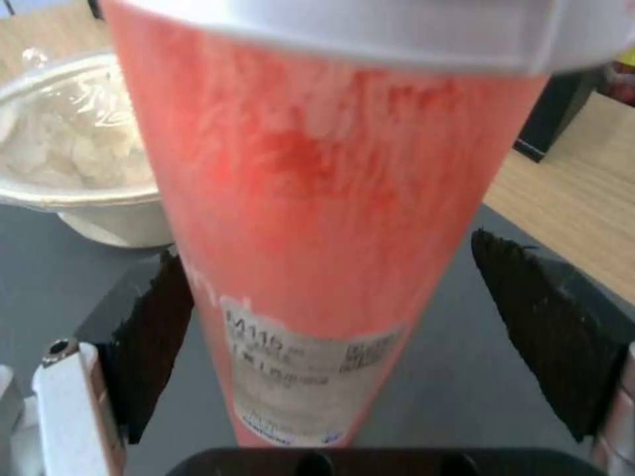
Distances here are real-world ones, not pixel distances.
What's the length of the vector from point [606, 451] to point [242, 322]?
8.8 cm or so.

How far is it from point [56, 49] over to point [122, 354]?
Close to 52.0 cm.

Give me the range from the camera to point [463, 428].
The camera is 17.6 cm from point [463, 428].

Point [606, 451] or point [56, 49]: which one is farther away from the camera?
I'd go with point [56, 49].

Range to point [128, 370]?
7.6 cm from the camera.

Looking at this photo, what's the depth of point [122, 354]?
I'd say 7.4 cm.

